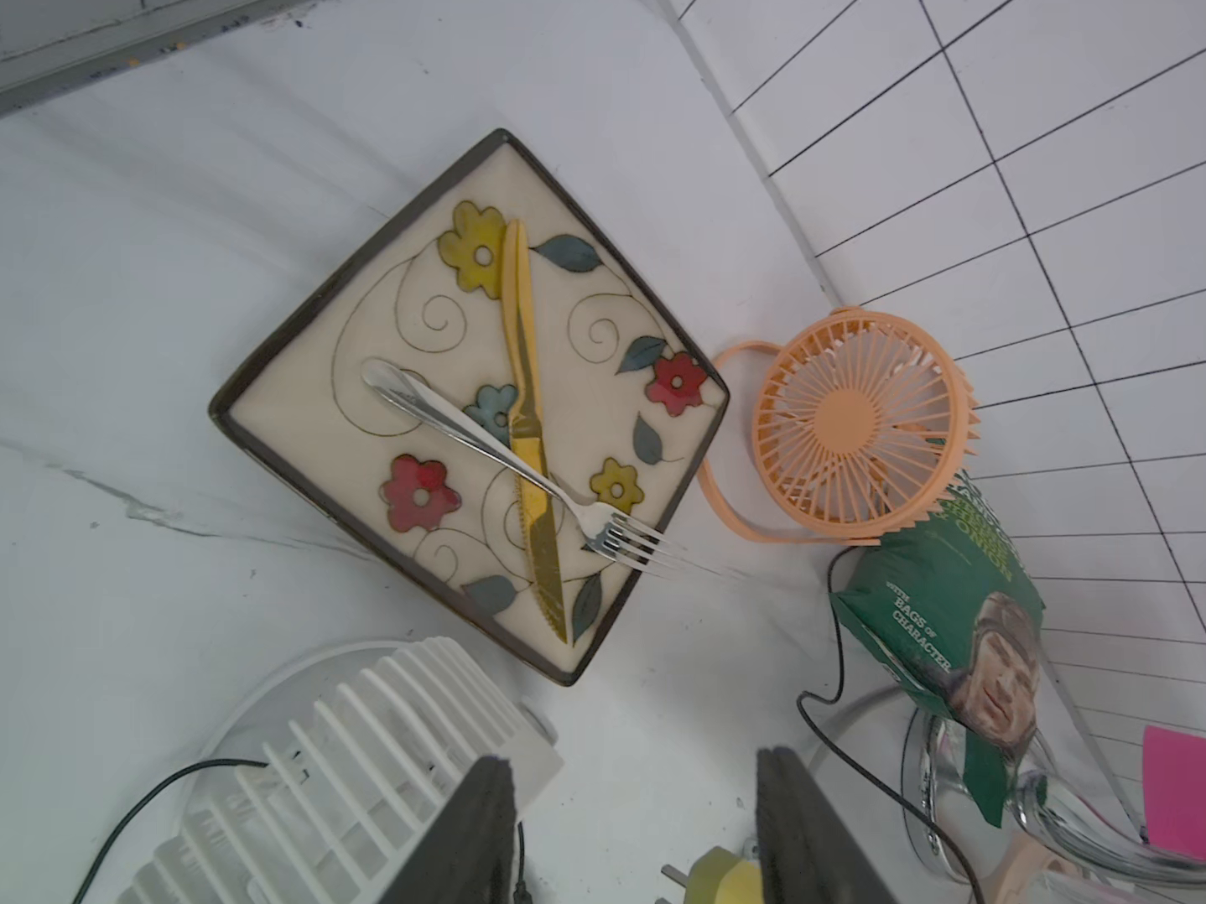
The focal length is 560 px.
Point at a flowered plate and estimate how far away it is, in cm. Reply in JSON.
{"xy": [633, 392], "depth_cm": 36.8}
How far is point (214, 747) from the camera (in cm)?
22.8
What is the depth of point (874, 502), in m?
0.384
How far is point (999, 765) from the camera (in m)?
0.386
